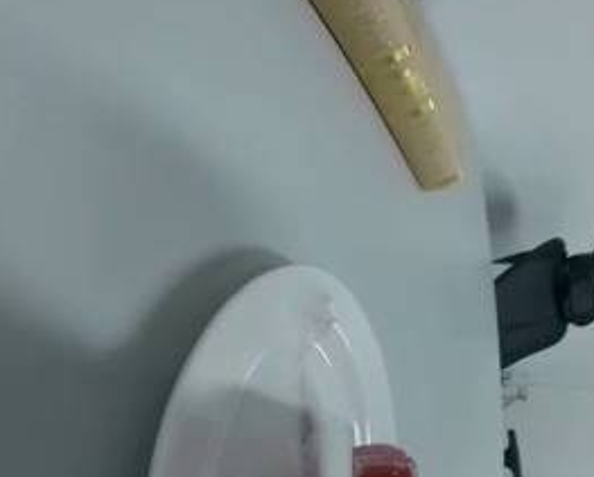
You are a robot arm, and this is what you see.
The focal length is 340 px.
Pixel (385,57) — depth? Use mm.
246 millimeters
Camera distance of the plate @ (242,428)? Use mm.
92 millimeters
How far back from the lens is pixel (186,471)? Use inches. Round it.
3 inches
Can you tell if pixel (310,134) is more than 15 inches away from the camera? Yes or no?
no
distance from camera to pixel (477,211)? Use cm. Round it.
63 centimeters
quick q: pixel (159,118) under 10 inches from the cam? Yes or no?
yes
